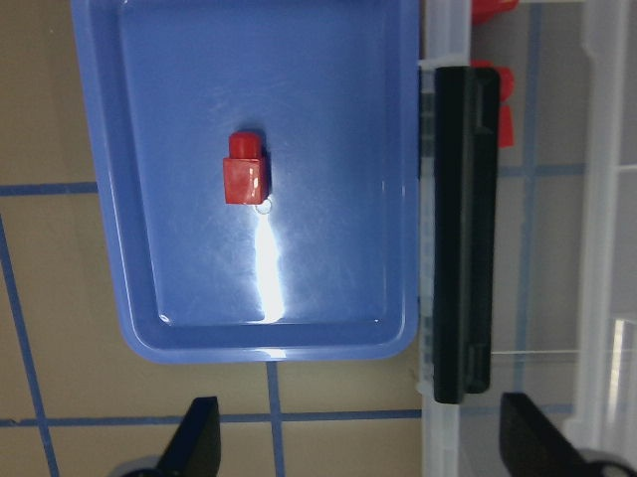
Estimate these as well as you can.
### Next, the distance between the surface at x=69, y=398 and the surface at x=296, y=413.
9.0 inches

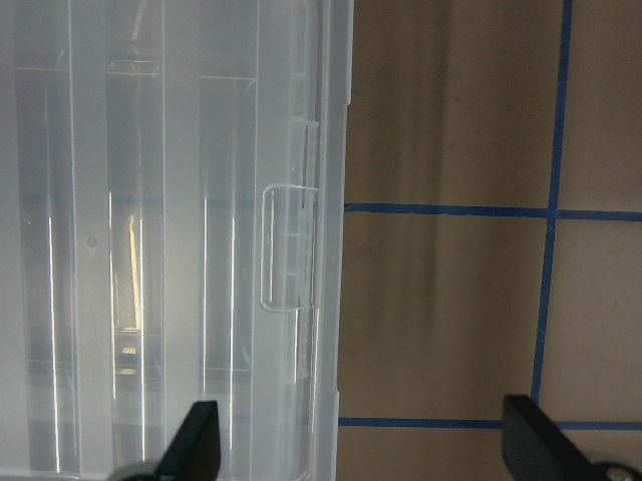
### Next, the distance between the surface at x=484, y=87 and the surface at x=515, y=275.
7.9 inches

